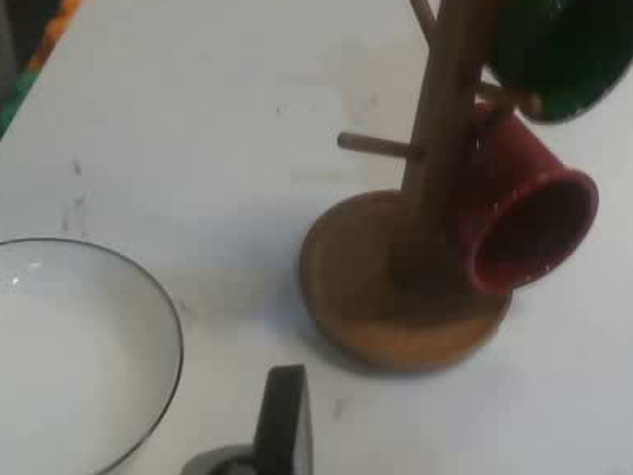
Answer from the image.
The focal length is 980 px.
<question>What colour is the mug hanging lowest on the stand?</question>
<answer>Dark red</answer>
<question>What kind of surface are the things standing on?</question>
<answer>A white tabletop with some marks</answer>
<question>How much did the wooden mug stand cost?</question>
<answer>I can't tell from the photo what the mug stand cost.</answer>
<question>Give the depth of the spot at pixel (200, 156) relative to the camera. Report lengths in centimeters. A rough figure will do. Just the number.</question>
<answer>75</answer>
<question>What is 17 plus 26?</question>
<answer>43</answer>
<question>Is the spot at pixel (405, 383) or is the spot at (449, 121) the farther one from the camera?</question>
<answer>spot at pixel (405, 383)</answer>
